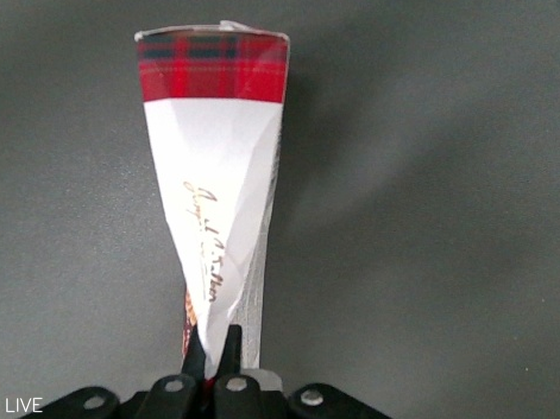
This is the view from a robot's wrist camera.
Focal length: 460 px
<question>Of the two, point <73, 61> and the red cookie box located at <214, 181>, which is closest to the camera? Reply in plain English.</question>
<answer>The red cookie box located at <214, 181> is nearer.</answer>
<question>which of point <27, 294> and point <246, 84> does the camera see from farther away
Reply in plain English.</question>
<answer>Point <27, 294> is farther.</answer>
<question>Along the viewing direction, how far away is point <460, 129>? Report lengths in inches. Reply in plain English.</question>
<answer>I'd estimate 9.0 in.</answer>
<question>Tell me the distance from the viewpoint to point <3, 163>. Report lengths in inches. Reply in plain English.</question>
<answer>8.6 in, roughly.</answer>
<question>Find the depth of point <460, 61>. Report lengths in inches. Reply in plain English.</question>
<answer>That's 8.8 in.</answer>
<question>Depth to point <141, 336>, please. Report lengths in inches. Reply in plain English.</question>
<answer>About 9.3 in from the camera.</answer>
